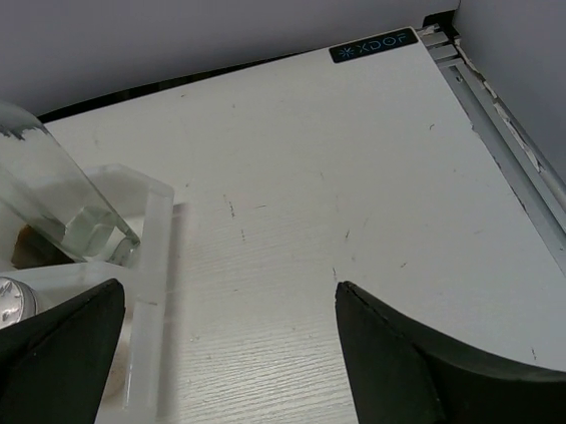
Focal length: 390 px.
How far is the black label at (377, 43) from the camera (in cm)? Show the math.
Actual size ≈ 11.2 cm
Edges: (332, 56), (415, 34)
Size in pixels = √((415 - 332)² + (56 - 34)²) = 86 px
Depth = focal length × actual size / size in pixels = 390 × 11.2 / 86 = 50.8 cm
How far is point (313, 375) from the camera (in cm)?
33.7
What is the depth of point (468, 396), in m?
0.061
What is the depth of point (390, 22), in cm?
52.6
